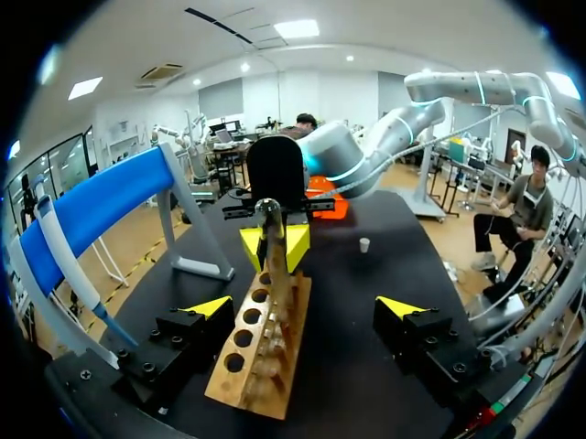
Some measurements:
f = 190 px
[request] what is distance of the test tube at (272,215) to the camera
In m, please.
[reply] About 0.144 meters from the camera.
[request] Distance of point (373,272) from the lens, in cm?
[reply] I'd estimate 36.2 centimeters.
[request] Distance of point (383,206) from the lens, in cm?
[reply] I'd estimate 60.6 centimeters.
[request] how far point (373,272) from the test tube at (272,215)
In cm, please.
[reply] About 28.8 centimeters, straight-line.
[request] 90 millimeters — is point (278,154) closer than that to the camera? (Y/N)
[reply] N
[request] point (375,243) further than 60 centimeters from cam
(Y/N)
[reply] N
